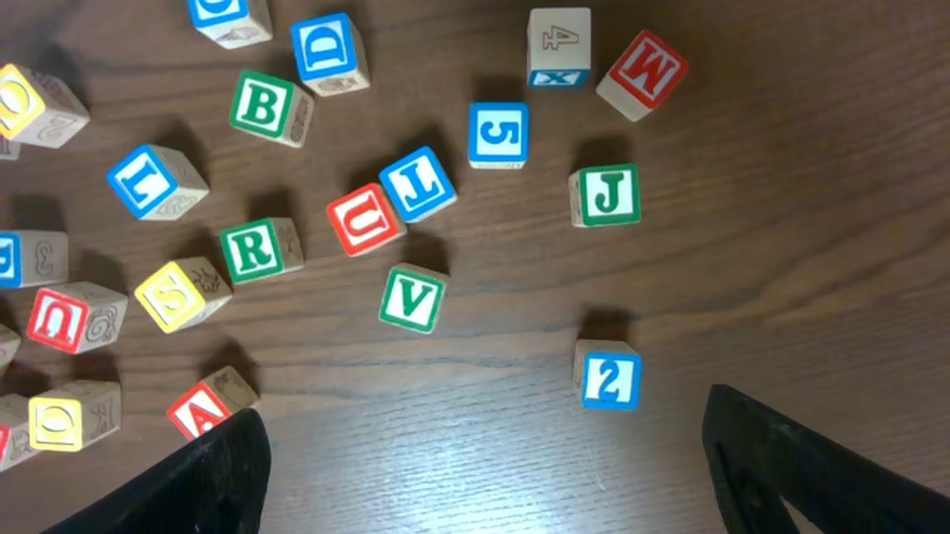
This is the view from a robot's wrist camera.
Q1. Moving the yellow block at x=169, y=297 toward the blue-faced cube at x=499, y=125: is that a move to the left or to the right in this view?
A1. right

Q2. On the screen, to get to the yellow block at x=169, y=297, which vertical direction does the blue-faced cube at x=499, y=125 need to take?
A2. down

Q3. Is the gripper's fingertip position short of the yellow block at x=169, y=297 after moving 0.3 meters forward? Write 1 for yes and 0 for no.
A3. 0

